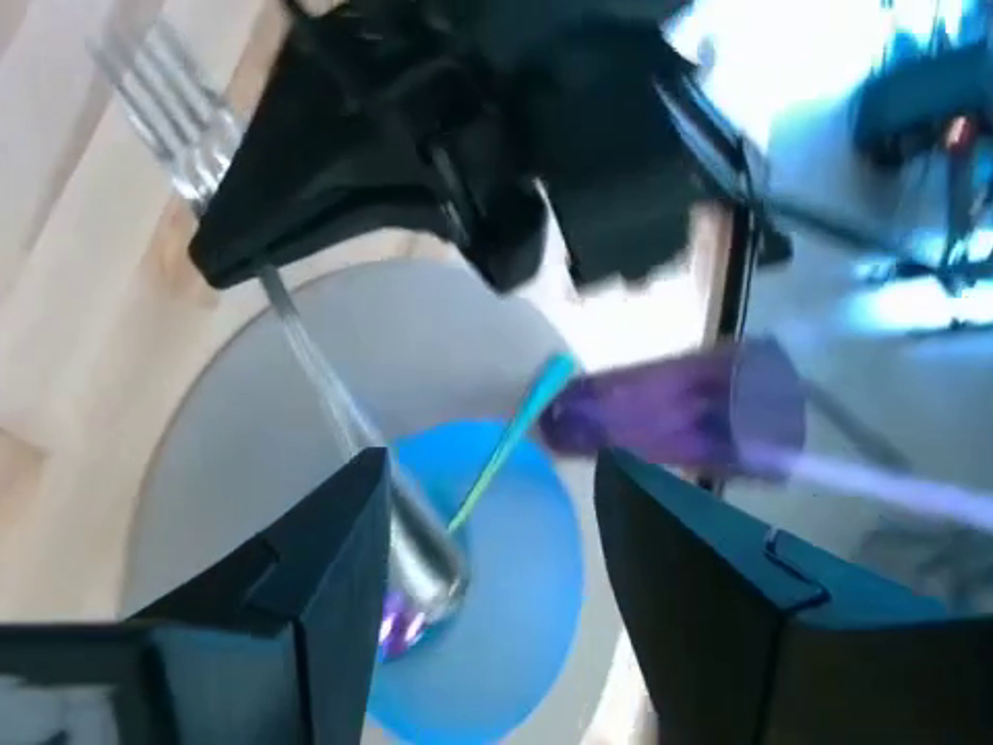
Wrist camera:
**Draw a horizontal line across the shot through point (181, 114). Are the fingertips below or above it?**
Below.

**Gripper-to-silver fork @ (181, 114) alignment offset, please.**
Left by 5.9 inches and up by 2.2 inches.

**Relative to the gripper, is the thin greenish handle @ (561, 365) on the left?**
Nope.

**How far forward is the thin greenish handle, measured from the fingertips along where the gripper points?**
10.2 inches.

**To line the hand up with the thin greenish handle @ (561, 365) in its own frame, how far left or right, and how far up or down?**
Right by 2.1 inches and down by 3.0 inches.

